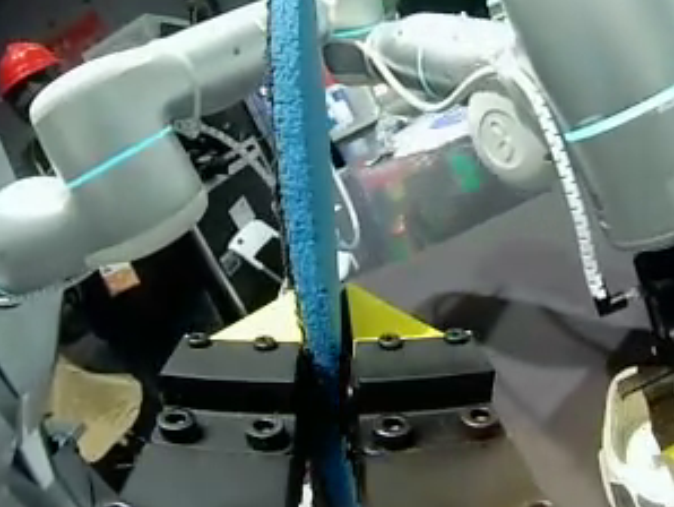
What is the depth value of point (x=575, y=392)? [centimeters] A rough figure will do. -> 51cm.
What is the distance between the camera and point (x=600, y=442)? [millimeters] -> 425mm.
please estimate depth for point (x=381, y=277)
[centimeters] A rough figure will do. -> 109cm.
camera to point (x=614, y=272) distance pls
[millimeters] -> 641mm.
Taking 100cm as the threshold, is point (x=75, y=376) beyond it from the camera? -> Yes.
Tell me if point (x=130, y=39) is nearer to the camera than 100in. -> No.
